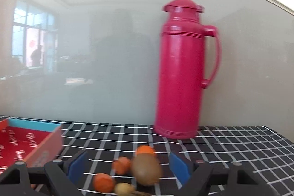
Does the kiwi at (147, 169) have a width larger than 11 centimetres? Return a boolean. false
Please determine how far apart the kiwi at (147, 169) and the pink thermos jug at (181, 71) are. Answer in cm. Answer in a sentence. It's about 26.3 centimetres.
Given the pale yellowish fruit at (122, 189) and the pink thermos jug at (181, 71), return the one closer to the camera. Answer in a sentence. The pale yellowish fruit sits closer.
